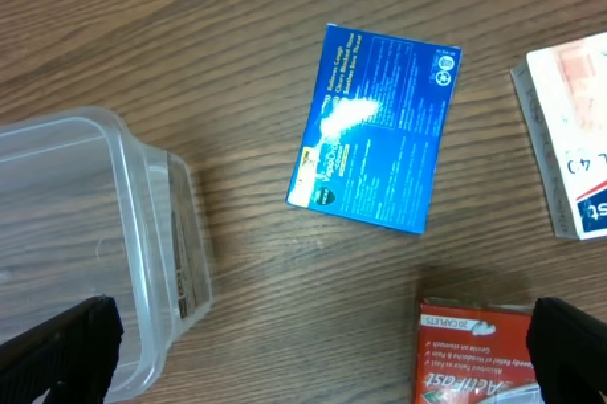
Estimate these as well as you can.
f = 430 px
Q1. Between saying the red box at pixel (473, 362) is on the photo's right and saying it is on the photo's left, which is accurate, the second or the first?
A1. the first

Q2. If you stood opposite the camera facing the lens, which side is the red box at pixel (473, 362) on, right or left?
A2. left

